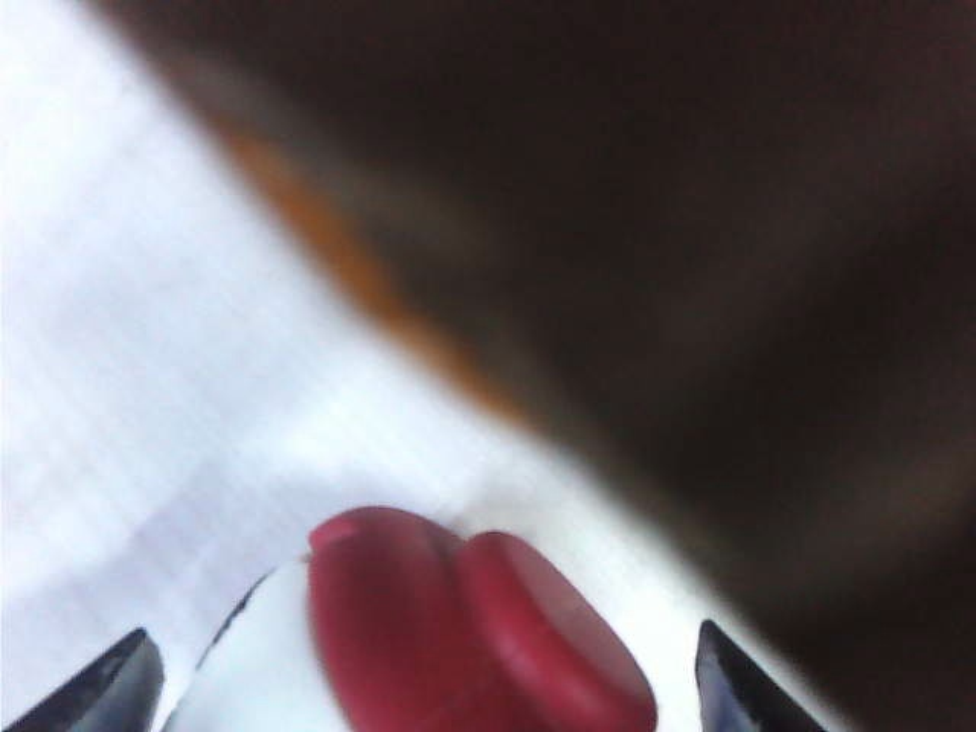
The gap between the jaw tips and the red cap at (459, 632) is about 0.7cm.
